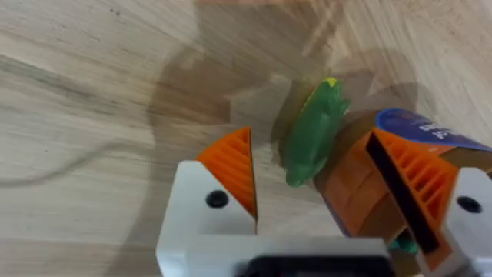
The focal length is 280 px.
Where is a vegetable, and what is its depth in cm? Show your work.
Location: (312, 138)
Edge pixels: (291, 186), (335, 79)
Apparent size = √((335 - 291)² + (186 - 79)²) = 116 px
Actual size ≈ 9.3 cm
Distance from the camera = focal length · actual size / apparent size = 280 · 9.3 / 116 = 22.4 cm
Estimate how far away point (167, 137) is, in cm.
20.0
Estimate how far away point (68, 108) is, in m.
0.165
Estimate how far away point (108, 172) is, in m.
0.200
